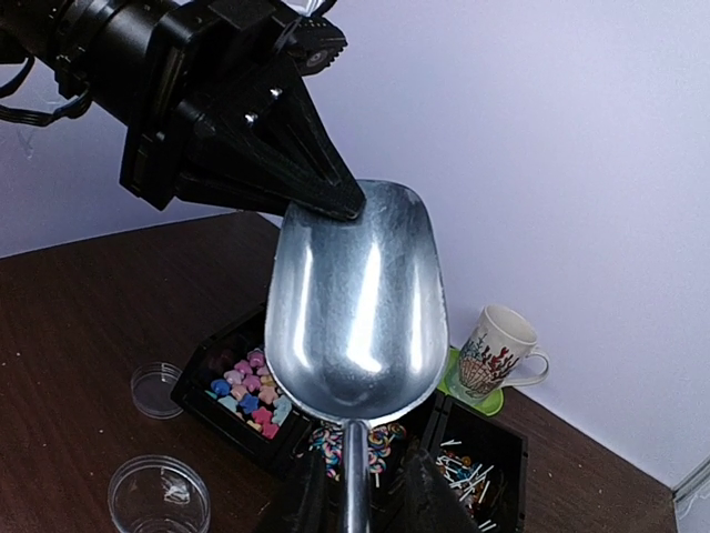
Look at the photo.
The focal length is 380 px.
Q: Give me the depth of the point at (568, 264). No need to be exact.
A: About 56cm.
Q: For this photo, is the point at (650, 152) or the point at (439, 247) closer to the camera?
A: The point at (650, 152).
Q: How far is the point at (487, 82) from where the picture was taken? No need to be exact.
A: About 57cm.
